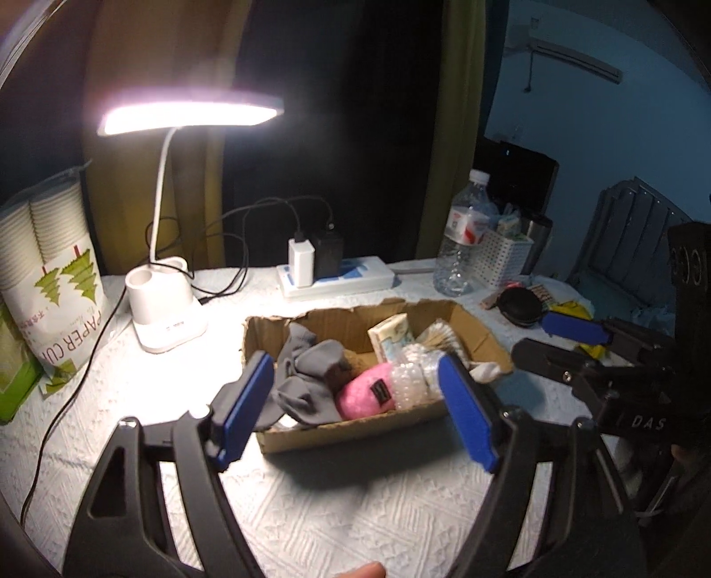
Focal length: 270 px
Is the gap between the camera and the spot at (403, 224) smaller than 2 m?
Yep.
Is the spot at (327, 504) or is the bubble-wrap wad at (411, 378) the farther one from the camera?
Looks like the bubble-wrap wad at (411, 378).
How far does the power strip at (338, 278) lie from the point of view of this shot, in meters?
0.423 m.
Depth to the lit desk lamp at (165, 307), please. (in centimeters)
28.8 cm.
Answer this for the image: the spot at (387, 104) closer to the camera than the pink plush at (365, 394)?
Nope.
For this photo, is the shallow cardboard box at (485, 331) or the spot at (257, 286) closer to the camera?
It's the shallow cardboard box at (485, 331).
